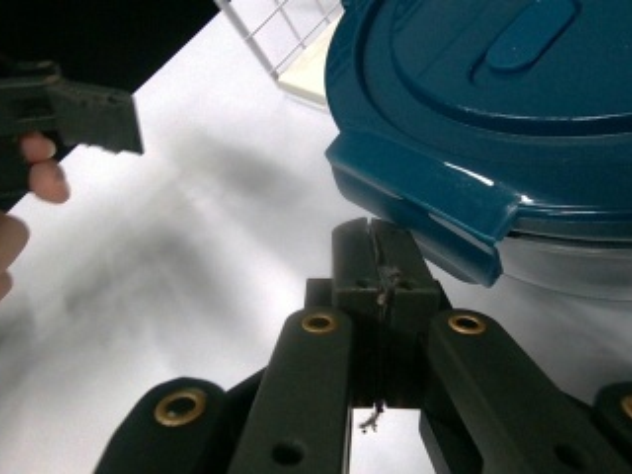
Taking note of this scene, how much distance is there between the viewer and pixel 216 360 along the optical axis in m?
0.196

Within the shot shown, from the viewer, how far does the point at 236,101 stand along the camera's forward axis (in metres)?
0.320

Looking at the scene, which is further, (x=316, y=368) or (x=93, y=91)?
(x=93, y=91)

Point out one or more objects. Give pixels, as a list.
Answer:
- teal clip-on lid (559, 109)

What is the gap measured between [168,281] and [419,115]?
7.20 inches

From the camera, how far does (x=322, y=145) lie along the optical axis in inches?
9.57

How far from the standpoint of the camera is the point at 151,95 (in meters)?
0.407

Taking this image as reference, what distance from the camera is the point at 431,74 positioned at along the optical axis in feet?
0.362

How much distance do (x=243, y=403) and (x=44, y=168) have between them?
0.571 feet

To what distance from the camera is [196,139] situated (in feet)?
1.040

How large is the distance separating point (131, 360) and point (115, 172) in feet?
0.609

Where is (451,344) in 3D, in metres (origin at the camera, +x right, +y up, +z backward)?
(0.021, -0.017, -0.066)

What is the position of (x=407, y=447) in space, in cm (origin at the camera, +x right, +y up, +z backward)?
(3.0, -6.8, -13.8)

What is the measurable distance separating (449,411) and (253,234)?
0.173 metres

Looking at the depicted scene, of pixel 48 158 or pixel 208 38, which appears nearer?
pixel 48 158

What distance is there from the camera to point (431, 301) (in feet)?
0.247

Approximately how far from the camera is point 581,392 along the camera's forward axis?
123 millimetres
